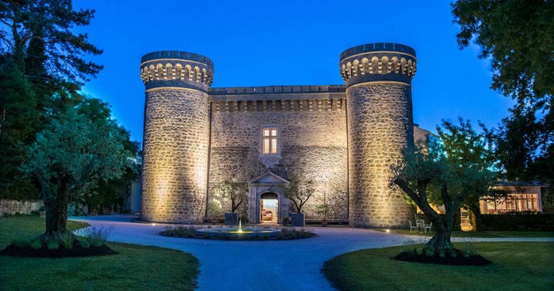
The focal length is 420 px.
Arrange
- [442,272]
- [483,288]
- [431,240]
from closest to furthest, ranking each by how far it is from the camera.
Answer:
[483,288] < [442,272] < [431,240]

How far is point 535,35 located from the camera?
735 centimetres

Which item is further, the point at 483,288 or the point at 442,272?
the point at 442,272

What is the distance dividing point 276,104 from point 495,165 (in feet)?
42.0

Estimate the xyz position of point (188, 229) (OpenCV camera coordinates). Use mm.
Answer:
(-3571, 3382, 17141)

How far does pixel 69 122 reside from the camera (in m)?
11.7

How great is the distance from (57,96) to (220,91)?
11213 millimetres

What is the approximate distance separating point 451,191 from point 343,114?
983cm

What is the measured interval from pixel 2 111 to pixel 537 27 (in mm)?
15324

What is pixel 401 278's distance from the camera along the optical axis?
778 centimetres

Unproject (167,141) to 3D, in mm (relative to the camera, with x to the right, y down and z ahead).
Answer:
(-6464, -223, 24938)

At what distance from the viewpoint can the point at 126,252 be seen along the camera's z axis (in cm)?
1052

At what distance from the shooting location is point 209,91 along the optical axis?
2716 centimetres

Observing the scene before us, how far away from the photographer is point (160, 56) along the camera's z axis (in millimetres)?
25625

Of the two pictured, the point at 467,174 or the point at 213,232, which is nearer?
the point at 467,174

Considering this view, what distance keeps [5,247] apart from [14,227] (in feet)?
19.9

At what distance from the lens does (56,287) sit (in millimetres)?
6461

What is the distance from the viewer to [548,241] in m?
15.6

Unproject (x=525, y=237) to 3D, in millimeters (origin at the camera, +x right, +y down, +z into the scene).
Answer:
(10879, 4027, 18594)

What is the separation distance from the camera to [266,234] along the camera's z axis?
15.8 m

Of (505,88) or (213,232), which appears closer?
(505,88)

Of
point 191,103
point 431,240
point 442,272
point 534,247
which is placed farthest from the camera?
point 191,103

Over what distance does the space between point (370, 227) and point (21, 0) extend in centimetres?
1860
